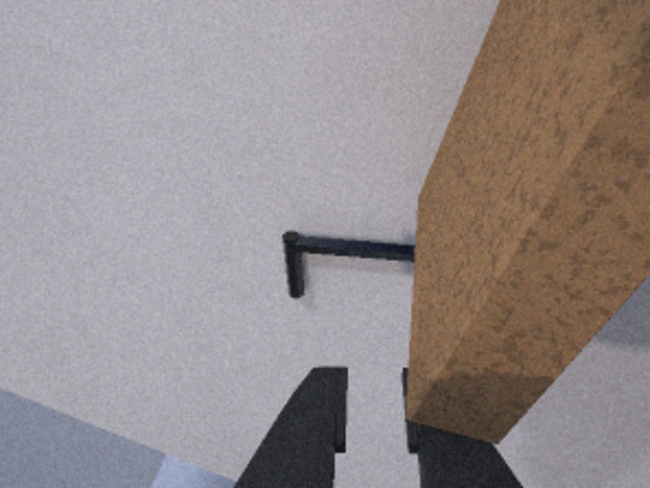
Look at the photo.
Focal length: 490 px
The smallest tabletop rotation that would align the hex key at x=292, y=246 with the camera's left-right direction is 2°.
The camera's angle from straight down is 37°.
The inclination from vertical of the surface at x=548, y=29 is 0°.
